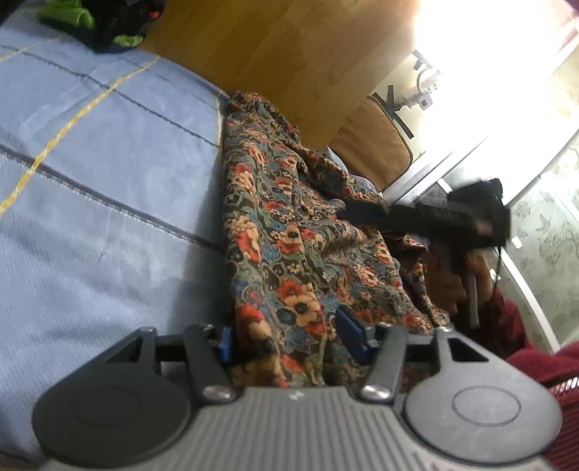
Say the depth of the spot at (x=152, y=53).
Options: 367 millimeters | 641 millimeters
367 millimeters
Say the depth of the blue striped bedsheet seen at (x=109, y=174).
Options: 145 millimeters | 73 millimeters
145 millimeters
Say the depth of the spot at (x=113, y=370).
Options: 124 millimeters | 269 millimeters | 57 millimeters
57 millimeters
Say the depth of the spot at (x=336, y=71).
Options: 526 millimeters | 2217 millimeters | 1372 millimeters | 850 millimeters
526 millimeters
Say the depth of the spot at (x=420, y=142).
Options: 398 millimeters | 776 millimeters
776 millimeters
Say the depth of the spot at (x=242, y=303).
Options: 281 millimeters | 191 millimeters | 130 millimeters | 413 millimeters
130 millimeters
